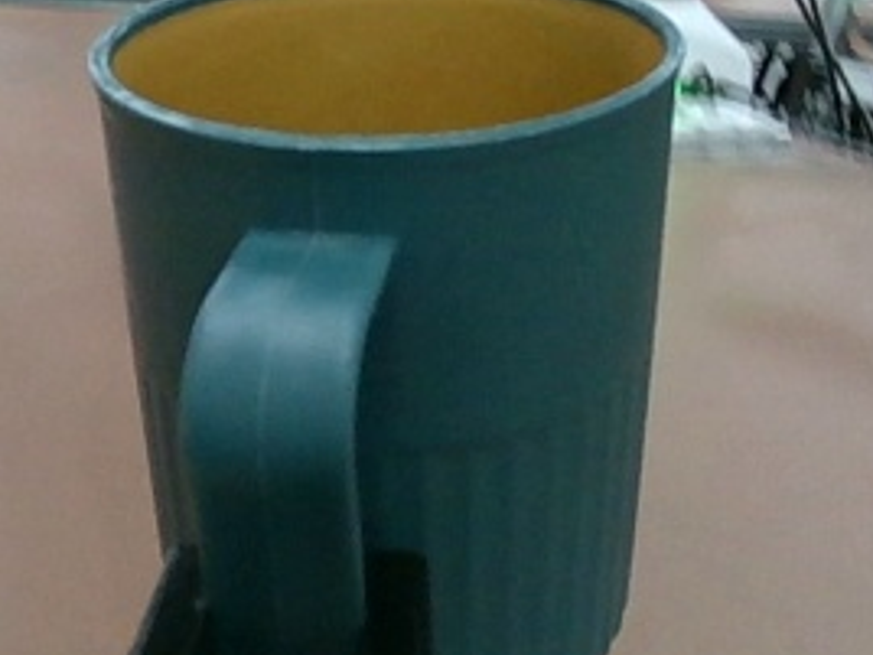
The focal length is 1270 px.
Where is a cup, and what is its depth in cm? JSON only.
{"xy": [386, 177], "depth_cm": 13.4}
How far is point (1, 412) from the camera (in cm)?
40.8
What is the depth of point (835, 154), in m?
1.021
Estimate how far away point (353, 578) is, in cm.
12.4
